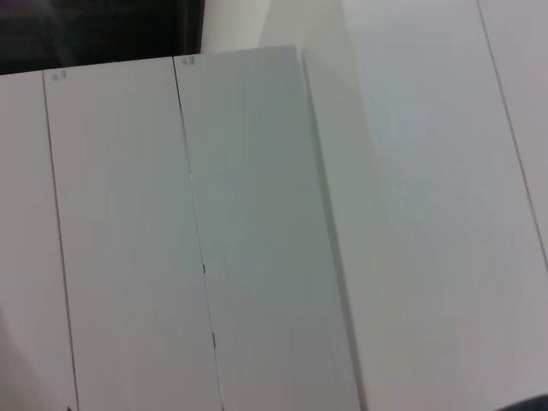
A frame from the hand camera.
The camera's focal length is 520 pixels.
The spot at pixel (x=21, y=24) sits 4.11 m from the camera.
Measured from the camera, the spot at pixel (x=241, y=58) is 1.52 m away.
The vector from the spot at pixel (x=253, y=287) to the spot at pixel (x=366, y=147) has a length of 0.54 m.
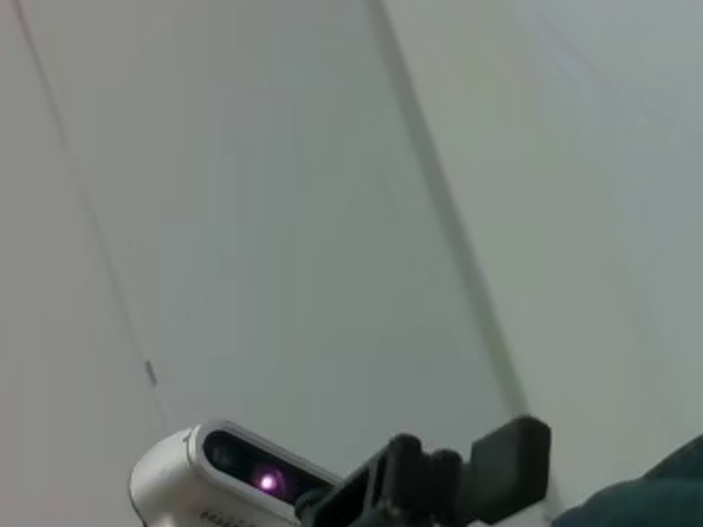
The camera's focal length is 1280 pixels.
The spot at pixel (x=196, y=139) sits 1.46 m from the camera.
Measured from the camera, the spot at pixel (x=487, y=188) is 1.25 m away.
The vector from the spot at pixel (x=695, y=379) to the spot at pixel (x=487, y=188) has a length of 0.38 m.
